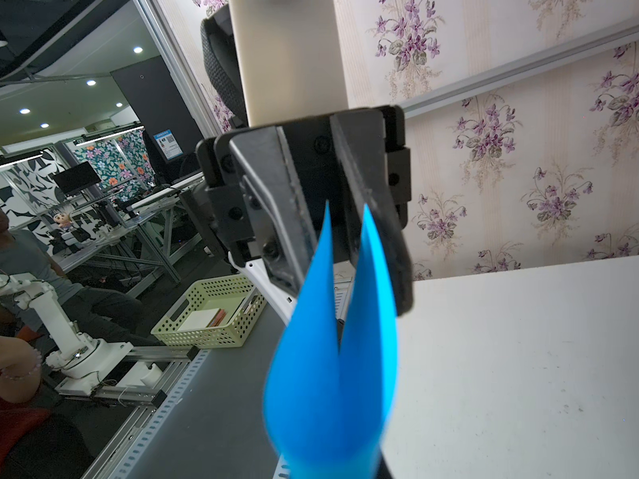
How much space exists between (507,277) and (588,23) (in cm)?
43.8

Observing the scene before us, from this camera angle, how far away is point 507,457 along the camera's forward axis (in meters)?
0.344

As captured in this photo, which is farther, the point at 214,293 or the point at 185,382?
the point at 214,293

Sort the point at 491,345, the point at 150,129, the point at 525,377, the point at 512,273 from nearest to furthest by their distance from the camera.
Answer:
the point at 525,377 < the point at 491,345 < the point at 512,273 < the point at 150,129

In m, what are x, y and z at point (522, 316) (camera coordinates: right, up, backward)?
(0.387, -0.137, -0.490)

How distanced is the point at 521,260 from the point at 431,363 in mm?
358

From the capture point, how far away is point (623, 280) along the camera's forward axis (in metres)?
0.470

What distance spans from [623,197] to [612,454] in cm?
45.7

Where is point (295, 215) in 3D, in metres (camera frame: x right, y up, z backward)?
(-0.008, 0.008, -0.093)

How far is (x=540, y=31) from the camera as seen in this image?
424mm

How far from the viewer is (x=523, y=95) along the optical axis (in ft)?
1.558

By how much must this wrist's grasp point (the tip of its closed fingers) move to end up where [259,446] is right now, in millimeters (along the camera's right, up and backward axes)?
(-111, -293, -391)

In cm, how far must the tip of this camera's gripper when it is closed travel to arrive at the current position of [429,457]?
40.2

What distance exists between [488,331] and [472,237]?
0.224 metres

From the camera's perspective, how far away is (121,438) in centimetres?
63.4

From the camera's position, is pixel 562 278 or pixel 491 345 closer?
pixel 491 345

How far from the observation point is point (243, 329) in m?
0.734

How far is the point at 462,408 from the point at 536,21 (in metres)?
0.598

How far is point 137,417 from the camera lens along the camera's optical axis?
666 mm

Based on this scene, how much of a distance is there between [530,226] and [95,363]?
1202 millimetres

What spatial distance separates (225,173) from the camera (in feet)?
0.419

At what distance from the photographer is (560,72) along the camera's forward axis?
44.3 cm

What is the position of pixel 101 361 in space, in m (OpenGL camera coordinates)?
(-0.635, -0.332, -0.826)

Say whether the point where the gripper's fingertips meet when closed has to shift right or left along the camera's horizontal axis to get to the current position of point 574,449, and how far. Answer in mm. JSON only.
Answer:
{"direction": "right", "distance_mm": 318}

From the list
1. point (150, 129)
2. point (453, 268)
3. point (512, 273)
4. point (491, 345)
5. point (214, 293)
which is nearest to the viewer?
point (491, 345)

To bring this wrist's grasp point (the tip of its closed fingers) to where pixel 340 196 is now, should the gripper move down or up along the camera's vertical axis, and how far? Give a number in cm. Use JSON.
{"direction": "up", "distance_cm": 6.7}

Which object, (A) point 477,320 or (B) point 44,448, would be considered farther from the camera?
(B) point 44,448
